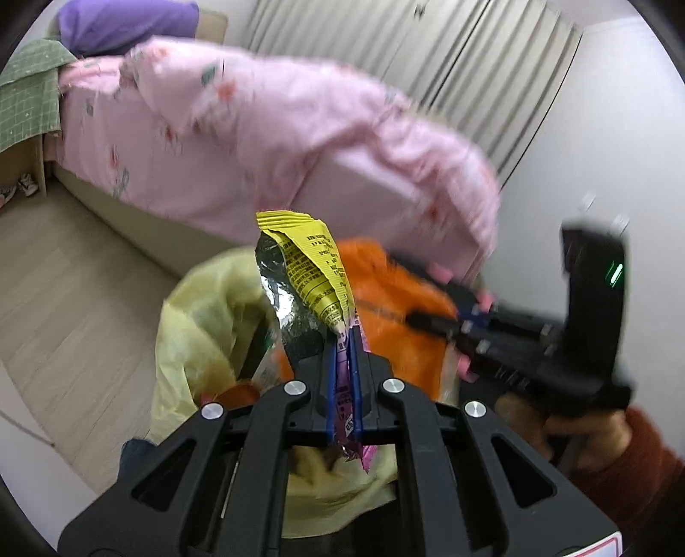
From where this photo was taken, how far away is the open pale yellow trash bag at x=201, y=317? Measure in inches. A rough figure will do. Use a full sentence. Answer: The open pale yellow trash bag at x=201, y=317 appears at a camera distance of 7 inches.
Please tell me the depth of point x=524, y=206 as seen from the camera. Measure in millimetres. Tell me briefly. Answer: Point x=524, y=206 has a depth from the camera of 1499 millimetres.
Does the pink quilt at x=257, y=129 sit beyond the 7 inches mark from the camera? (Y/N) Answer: Y
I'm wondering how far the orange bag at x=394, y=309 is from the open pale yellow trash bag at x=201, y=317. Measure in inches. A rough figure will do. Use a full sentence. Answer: The open pale yellow trash bag at x=201, y=317 and the orange bag at x=394, y=309 sit about 6 inches from each other.
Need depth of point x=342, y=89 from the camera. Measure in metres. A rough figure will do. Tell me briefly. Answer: Point x=342, y=89 lies at roughly 0.42 metres from the camera.
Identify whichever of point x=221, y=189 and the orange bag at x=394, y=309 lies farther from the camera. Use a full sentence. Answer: Ranking point x=221, y=189 and the orange bag at x=394, y=309 by depth, the farther comes out as point x=221, y=189.
